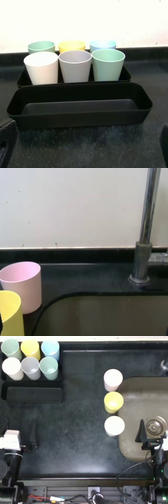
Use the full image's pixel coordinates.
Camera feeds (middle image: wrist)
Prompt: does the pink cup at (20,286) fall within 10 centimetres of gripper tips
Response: no

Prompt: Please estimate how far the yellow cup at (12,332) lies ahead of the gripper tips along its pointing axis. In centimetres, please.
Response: 8 centimetres

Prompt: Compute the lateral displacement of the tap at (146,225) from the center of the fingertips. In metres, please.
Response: 0.14 metres right

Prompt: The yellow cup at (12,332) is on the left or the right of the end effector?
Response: left

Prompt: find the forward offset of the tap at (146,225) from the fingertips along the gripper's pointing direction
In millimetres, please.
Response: 313 millimetres

